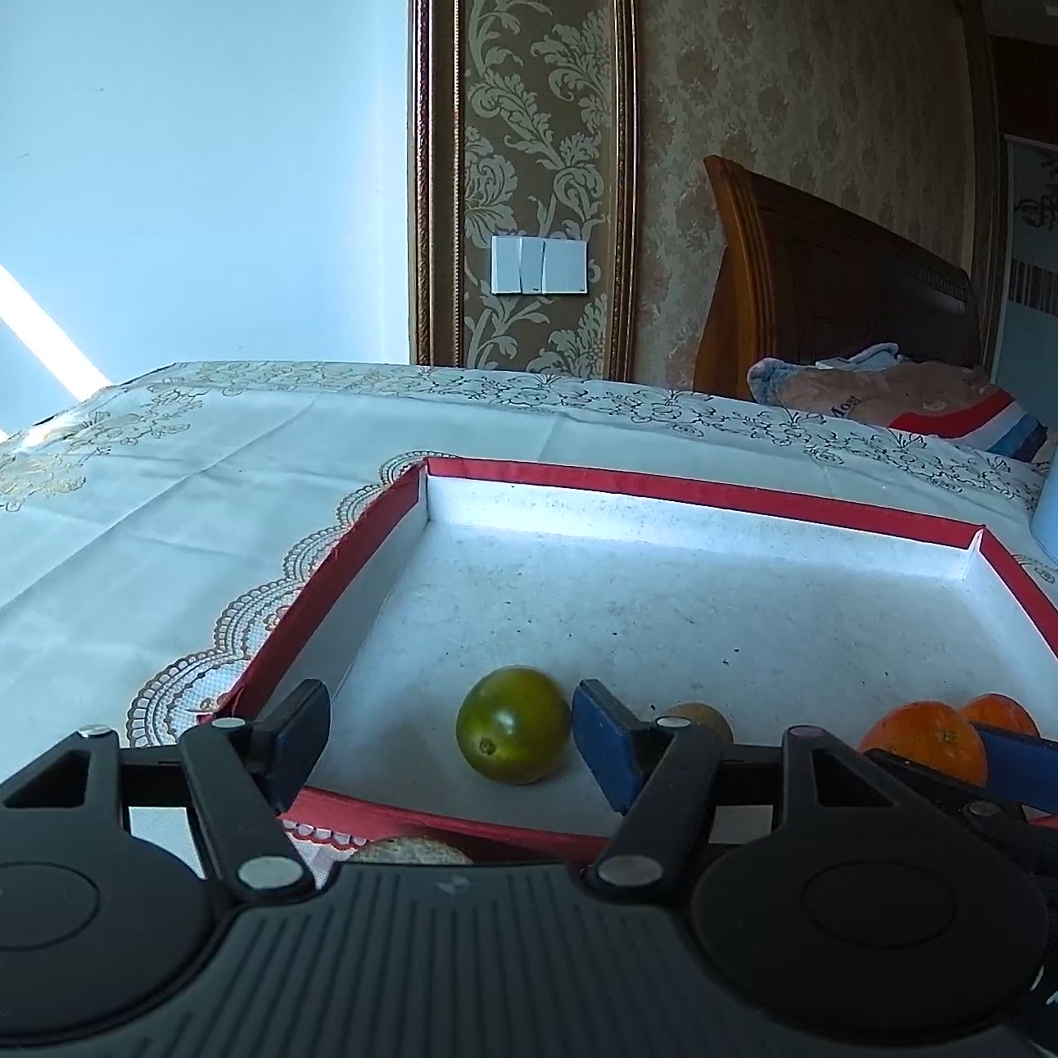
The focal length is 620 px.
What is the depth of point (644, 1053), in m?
0.035
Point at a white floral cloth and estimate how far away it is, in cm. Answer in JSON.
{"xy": [101, 567], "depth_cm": 27.6}
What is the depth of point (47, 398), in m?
0.713
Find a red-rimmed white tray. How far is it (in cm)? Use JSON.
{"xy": [775, 608], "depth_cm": 24.4}
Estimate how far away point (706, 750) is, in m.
0.089
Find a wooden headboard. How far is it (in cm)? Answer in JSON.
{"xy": [816, 282], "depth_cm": 109.9}
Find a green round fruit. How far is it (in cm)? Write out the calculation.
Location: (515, 722)
Endpoints: (488, 778), (539, 671)
Span in pixels = sqrt((539 - 488)^2 + (778 - 671)^2) = 119 px
True span ≈ 3.4 cm
Distance from the camera = focal length * true span / span in pixels = 620 * 3.4 / 119 = 17.7 cm
